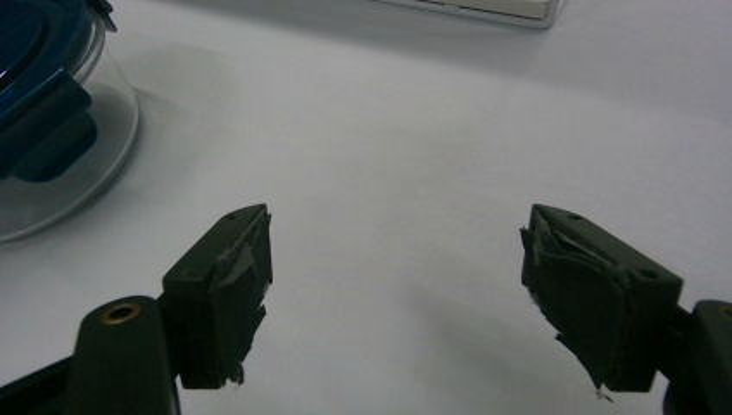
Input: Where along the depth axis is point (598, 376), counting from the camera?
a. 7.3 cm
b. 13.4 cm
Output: a
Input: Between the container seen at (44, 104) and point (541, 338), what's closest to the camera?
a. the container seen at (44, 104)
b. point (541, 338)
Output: b
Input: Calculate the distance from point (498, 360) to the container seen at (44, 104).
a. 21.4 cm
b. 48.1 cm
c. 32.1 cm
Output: a
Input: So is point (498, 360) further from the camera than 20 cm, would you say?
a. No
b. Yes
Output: a
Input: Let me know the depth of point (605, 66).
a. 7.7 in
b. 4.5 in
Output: a
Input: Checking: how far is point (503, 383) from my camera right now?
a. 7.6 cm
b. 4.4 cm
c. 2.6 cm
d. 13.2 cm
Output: d
